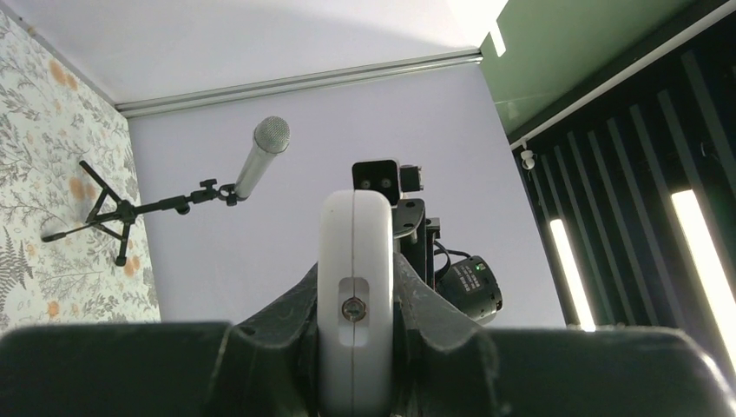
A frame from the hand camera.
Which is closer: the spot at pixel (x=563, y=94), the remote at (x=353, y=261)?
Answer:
The remote at (x=353, y=261).
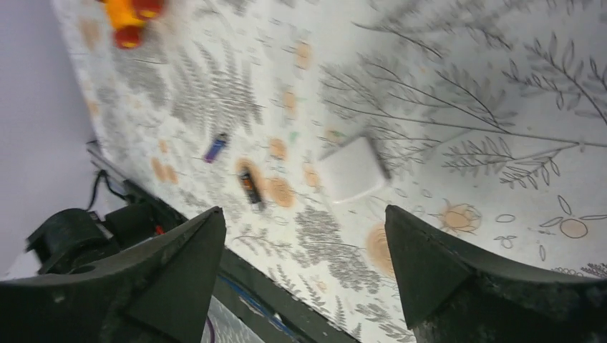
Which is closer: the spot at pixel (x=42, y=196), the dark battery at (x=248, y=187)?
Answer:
The dark battery at (x=248, y=187).
